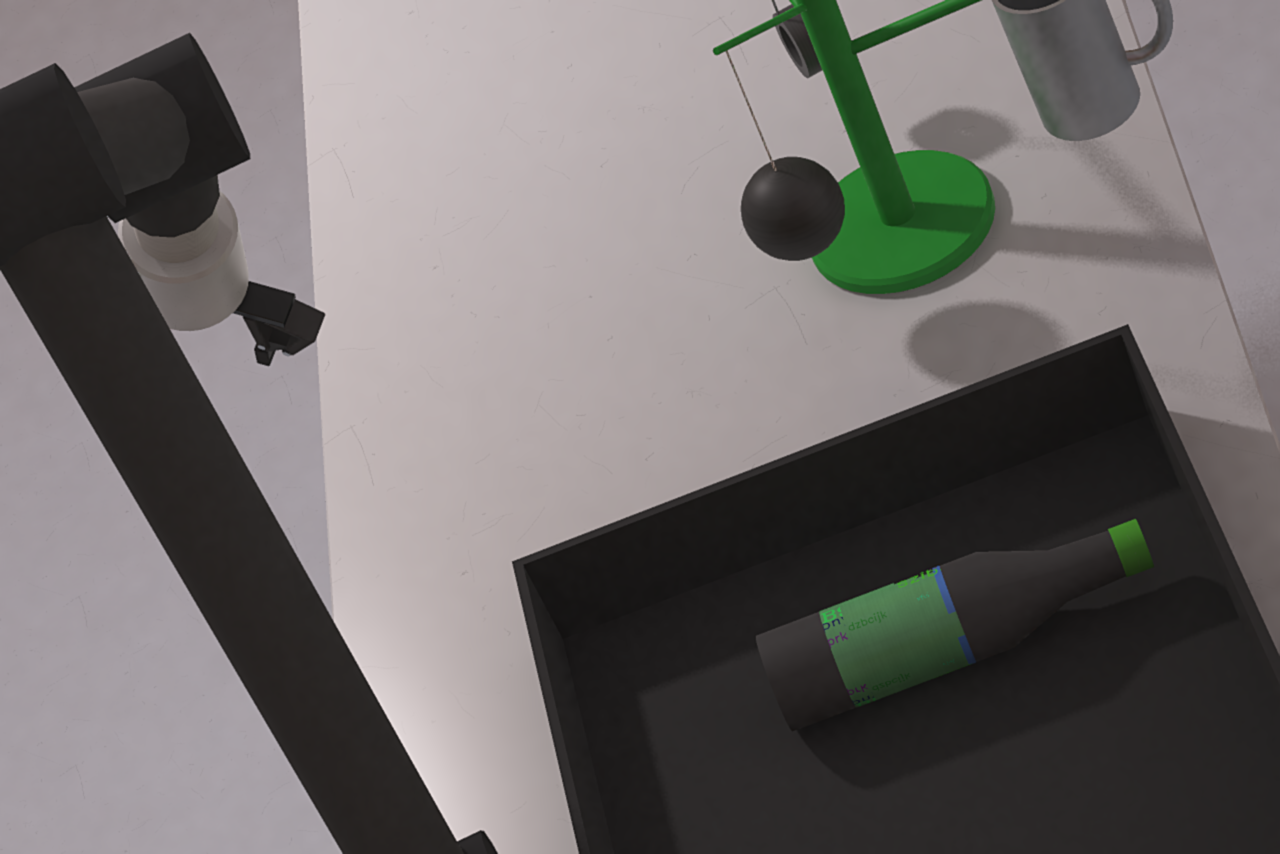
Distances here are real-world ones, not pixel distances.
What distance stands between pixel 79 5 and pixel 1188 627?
2688 mm

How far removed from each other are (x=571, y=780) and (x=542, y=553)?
0.606ft

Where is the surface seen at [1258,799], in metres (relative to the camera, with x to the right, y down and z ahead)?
(0.339, 0.204, 1.911)

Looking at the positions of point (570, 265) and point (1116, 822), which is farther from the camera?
point (570, 265)

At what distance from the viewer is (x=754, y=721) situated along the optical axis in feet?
6.794

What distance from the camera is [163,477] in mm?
1662

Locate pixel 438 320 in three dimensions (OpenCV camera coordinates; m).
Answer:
(-0.140, -0.074, 2.426)

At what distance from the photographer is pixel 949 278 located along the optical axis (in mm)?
2284

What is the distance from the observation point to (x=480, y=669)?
218.0 cm

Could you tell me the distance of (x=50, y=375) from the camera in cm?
390.9

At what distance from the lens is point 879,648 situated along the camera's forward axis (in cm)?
201.0

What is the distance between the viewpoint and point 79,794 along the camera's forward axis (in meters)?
3.435

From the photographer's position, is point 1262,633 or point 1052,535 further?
point 1052,535

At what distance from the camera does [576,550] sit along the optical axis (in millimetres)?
2122

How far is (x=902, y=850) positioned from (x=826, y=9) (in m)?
0.549

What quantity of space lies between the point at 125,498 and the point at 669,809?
69.86 inches

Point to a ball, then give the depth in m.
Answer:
[792, 208], 2.193 m

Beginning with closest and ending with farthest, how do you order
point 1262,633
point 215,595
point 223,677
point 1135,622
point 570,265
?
point 215,595 < point 1262,633 < point 1135,622 < point 570,265 < point 223,677
